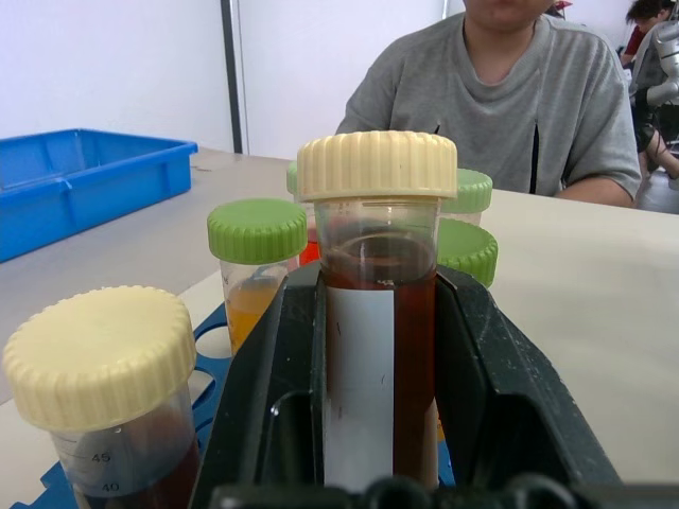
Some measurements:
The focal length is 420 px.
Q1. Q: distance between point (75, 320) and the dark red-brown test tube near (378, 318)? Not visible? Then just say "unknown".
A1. 6.8 cm

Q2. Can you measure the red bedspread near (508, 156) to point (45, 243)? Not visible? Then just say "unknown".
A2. unknown

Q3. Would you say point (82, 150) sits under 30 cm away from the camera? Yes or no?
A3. No.

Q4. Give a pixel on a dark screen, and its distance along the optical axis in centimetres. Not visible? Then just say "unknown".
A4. unknown

